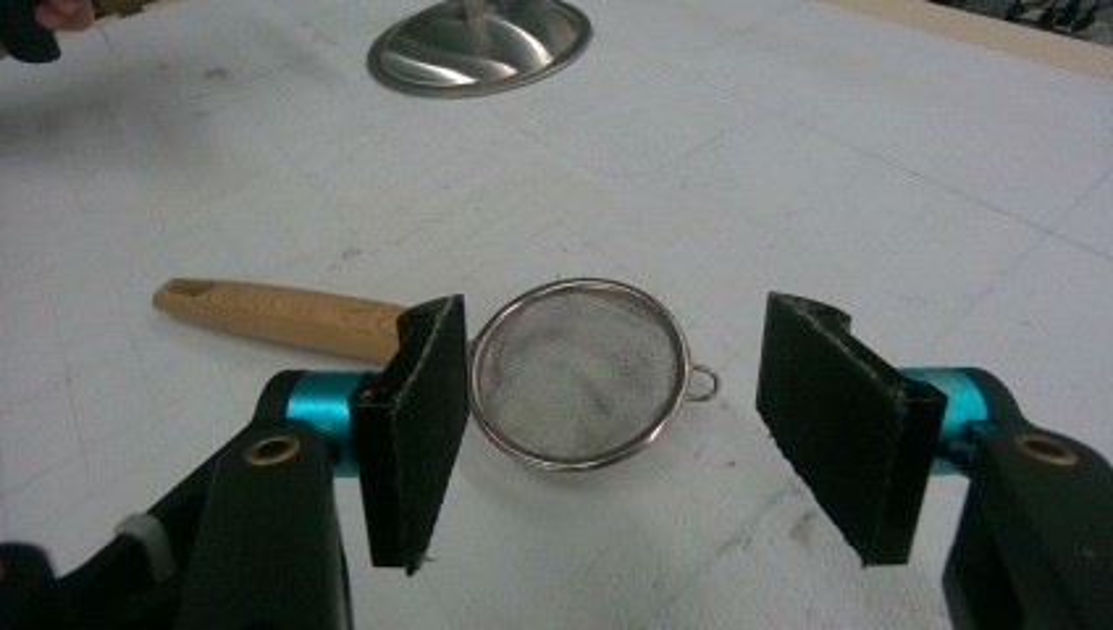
Judging by the image, how wide do you think the small strainer is? -> 6.8 cm.
how far away is the small strainer from the camera in this shot -> 19.1 cm.
